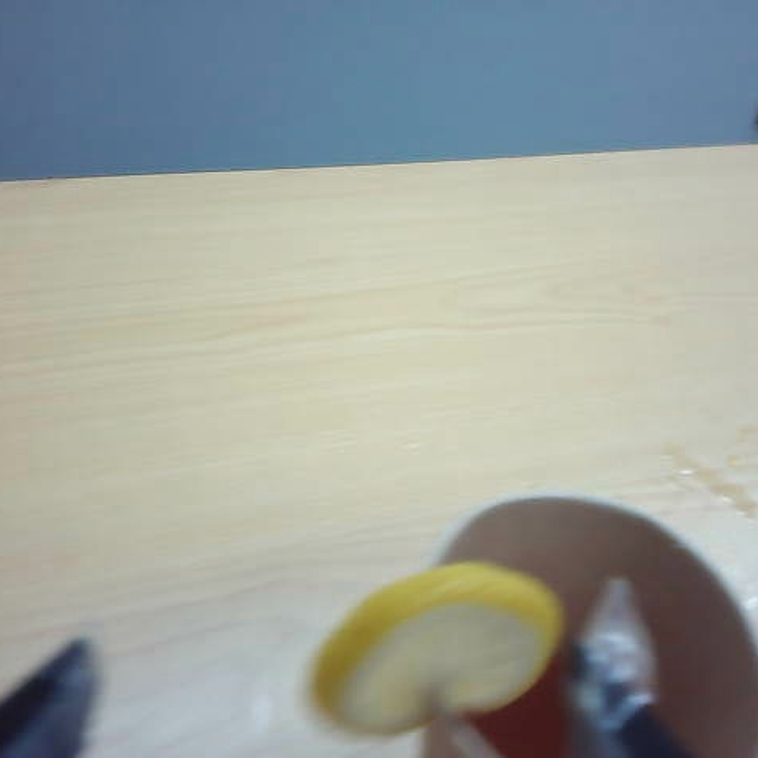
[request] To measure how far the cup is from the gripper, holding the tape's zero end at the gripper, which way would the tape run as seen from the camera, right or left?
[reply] Right
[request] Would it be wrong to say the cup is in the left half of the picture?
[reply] Yes
